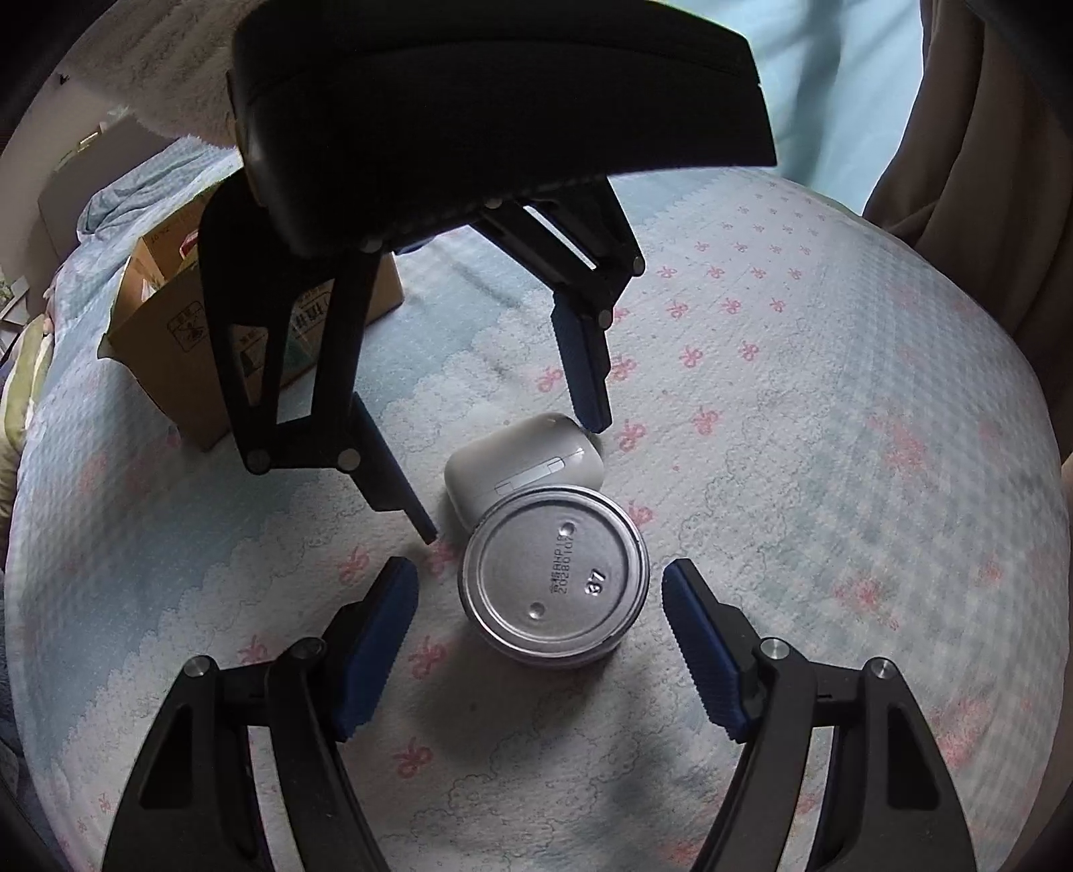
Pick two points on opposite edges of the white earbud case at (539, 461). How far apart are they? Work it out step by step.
True size ≈ 5.7 cm
Edges: (447, 492), (594, 443)
Size in pixels = √((594 - 447)² + (492 - 443)²) = 155 px
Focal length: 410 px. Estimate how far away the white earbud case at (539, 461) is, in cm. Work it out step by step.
Distance = focal length · true size / size in pixels = 410 · 5.7 / 155 = 15.1 cm
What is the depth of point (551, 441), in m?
0.15
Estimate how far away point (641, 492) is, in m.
0.16
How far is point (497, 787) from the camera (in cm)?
10.1
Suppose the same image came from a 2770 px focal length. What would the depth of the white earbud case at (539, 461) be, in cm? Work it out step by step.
Distance = focal length · true size / size in pixels = 2770 · 5.7 / 155 = 101.9 cm
